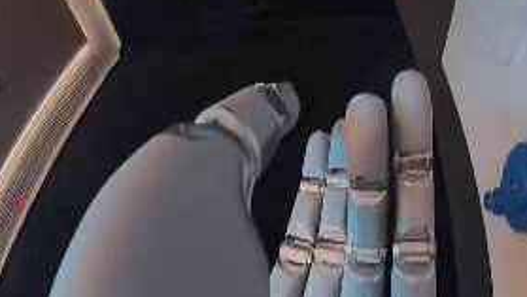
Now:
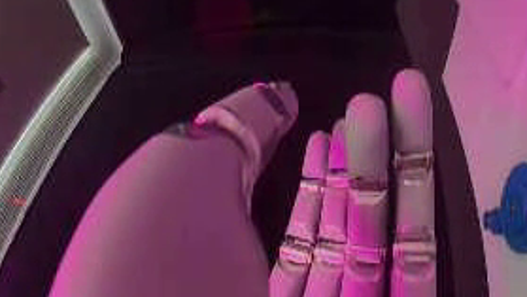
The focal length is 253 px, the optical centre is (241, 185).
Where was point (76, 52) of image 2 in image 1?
[74, 49]
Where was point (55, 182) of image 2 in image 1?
[57, 181]
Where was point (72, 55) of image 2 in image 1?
[71, 53]
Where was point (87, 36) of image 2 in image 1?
[85, 34]
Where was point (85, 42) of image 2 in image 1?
[84, 39]
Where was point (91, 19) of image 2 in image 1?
[89, 17]
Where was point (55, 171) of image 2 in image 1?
[56, 169]
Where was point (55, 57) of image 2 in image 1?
[54, 56]
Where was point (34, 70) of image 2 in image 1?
[33, 70]
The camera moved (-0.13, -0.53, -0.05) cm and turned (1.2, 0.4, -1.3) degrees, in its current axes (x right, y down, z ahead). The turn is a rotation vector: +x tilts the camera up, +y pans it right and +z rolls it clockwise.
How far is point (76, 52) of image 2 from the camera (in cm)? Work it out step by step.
Match in image 1: (74, 49)
Lens distortion: too large to triangulate
Depth by eye ≈ 122.4 cm
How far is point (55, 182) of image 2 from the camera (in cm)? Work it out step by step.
Match in image 1: (57, 181)
Lens distortion: too large to triangulate
Depth by eye ≈ 108.8 cm
